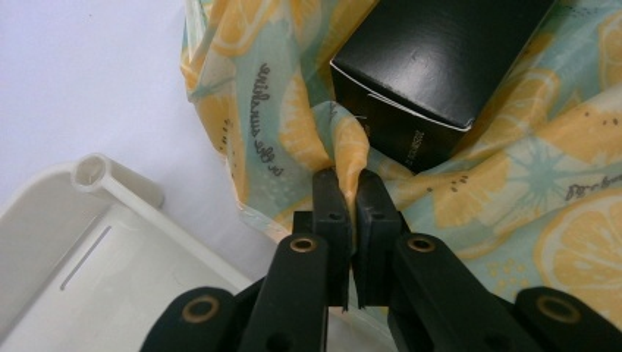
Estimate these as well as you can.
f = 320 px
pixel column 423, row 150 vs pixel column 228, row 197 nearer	pixel column 423, row 150
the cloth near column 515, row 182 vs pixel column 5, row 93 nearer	cloth near column 515, row 182
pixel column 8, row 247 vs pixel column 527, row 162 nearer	pixel column 527, row 162
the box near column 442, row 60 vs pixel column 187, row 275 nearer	box near column 442, row 60
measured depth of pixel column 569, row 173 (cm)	9.1
